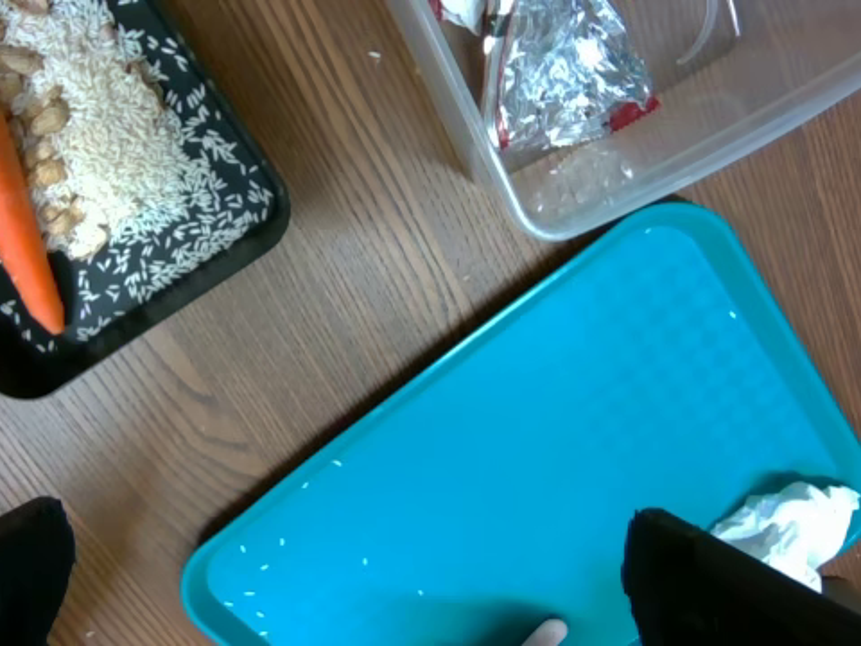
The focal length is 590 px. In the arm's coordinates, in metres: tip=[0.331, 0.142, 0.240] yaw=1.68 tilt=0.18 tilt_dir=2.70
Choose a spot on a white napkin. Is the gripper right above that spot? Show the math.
White napkin: at (788, 528)
Going straight down, the gripper lands at: (308, 252)
Gap right in the picture ≈ 0.310 m
Gap up in the picture ≈ -0.178 m
Picture right, in the arm's axes = (cos(yaw), sin(yaw)) = (cos(1.68), sin(1.68)) = (-0.109, 0.994)
Picture up, in the arm's axes = (-sin(yaw), cos(yaw)) = (-0.994, -0.109)
Move = gap right × picture right + gap up × picture up = 0.310 × (-0.109, 0.994) + (-0.178) × (-0.994, -0.109) = (0.143, 0.328) m
Target = tip + move = (0.331, 0.142) + (0.143, 0.328) = (0.474, 0.470) m
Distance to move = √(0.143² + 0.328²) = 0.358 m
Lined up (within 0.02 m)? 0.358 ≥ 0.02, so no
